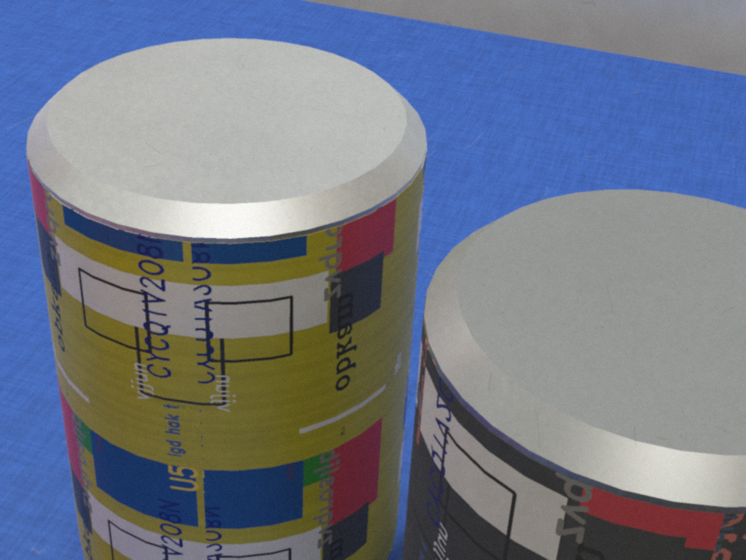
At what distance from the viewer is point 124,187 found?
7.80 inches

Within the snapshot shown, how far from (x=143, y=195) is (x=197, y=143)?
19 millimetres

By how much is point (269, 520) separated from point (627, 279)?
0.333 ft

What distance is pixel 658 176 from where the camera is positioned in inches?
17.04

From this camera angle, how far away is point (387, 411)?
240 mm

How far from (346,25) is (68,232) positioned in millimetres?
346

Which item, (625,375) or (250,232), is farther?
(250,232)

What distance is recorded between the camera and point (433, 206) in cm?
40.8

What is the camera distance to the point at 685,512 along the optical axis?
0.438ft

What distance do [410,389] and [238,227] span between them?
14.4 centimetres

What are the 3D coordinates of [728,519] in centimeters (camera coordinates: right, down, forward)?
(4.0, 2.7, 13.4)

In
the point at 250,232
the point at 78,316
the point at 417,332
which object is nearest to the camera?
the point at 250,232

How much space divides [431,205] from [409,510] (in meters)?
0.240

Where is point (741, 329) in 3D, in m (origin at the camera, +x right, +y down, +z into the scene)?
(0.047, 0.006, 0.153)

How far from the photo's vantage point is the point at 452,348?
0.151m

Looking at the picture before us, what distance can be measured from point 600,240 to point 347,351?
0.211 ft

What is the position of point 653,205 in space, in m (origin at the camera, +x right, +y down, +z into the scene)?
(0.042, -0.011, 0.177)

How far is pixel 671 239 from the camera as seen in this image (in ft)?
0.557

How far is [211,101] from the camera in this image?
0.225 meters

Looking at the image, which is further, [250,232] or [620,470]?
[250,232]

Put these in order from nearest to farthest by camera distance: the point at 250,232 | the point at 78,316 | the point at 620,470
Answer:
the point at 620,470
the point at 250,232
the point at 78,316

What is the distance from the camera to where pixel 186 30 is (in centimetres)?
51.9

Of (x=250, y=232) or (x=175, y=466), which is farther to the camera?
(x=175, y=466)
